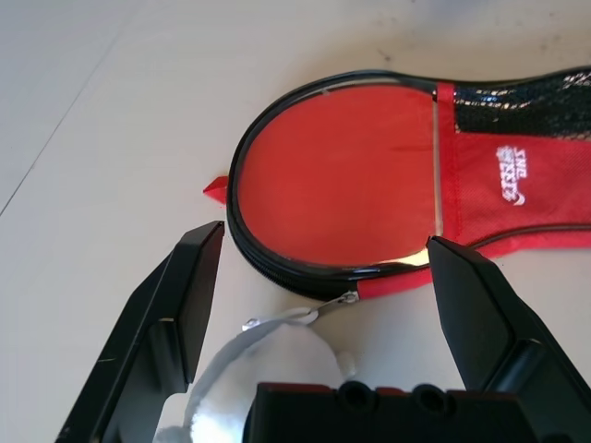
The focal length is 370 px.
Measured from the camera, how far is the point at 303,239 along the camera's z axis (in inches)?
9.63

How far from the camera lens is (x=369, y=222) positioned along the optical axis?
0.240 meters

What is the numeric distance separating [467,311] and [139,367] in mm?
82

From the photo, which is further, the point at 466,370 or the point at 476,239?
the point at 476,239

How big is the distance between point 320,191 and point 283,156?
43mm

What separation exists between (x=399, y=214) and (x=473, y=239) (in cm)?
4.6

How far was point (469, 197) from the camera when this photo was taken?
22.9 centimetres

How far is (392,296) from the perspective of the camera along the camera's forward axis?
9.08 inches

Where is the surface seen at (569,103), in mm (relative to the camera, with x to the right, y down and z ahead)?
(181, -79, 239)

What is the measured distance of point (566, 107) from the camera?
238mm

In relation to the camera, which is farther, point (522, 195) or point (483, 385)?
point (522, 195)

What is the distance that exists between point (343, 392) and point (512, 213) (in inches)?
8.07

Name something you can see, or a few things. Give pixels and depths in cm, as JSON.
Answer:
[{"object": "case", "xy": [500, 175], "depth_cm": 22.9}]

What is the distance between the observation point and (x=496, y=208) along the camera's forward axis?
0.223 metres

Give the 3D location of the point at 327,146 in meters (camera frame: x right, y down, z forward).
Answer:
(0.023, -0.057, 0.270)

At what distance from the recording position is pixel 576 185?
0.217 m

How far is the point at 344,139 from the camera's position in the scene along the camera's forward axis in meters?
0.269

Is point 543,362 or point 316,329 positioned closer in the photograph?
point 543,362
